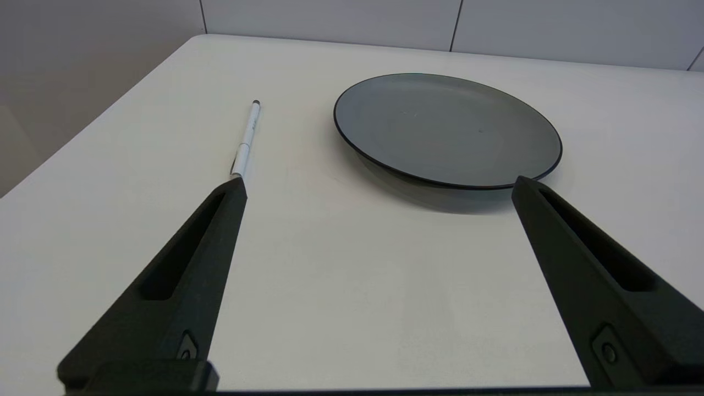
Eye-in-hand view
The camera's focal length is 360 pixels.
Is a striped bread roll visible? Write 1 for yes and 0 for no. 0
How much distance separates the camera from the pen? 34.5 cm
